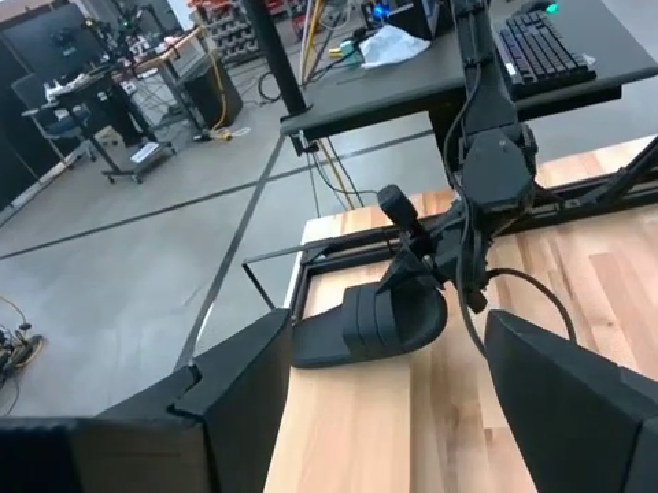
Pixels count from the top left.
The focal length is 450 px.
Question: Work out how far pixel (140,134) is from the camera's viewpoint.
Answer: 4.59 m

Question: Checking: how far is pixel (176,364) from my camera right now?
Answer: 2.14 m

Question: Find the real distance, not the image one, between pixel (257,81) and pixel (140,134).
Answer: 1.42 m

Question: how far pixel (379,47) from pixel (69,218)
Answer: 4.07 m

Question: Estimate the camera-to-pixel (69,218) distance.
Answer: 4.27 m

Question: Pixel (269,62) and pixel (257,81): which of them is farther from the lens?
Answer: Pixel (257,81)

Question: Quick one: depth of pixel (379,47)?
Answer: 1.13 m

